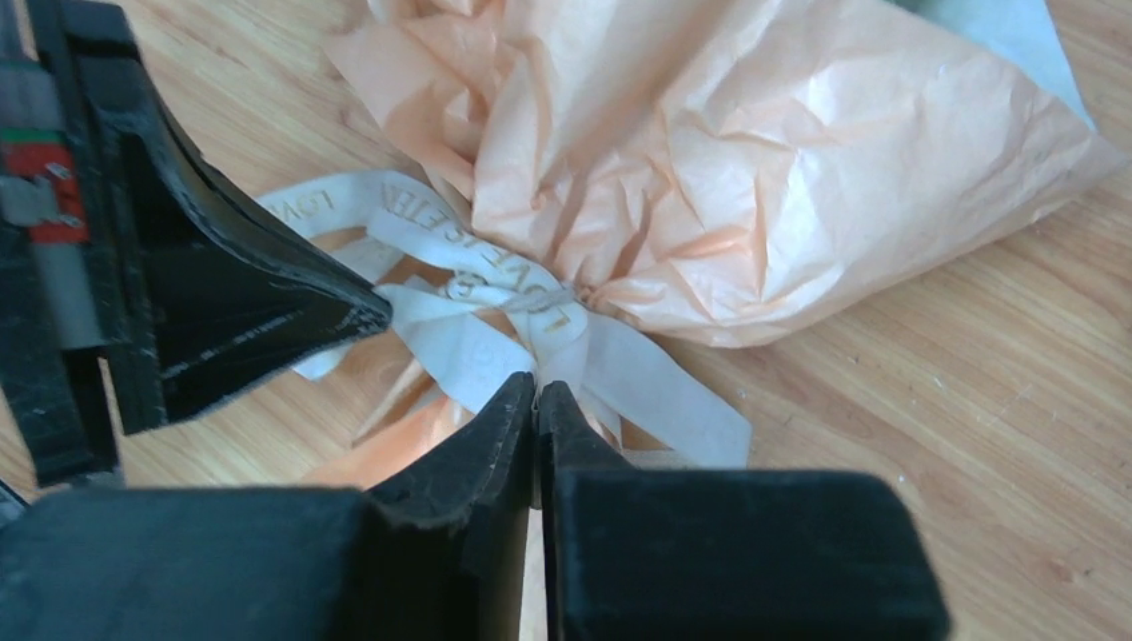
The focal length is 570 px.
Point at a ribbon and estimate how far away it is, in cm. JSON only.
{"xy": [580, 347], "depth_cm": 18.5}
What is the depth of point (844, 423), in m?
0.23
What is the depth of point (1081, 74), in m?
0.21
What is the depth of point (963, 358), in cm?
22.1
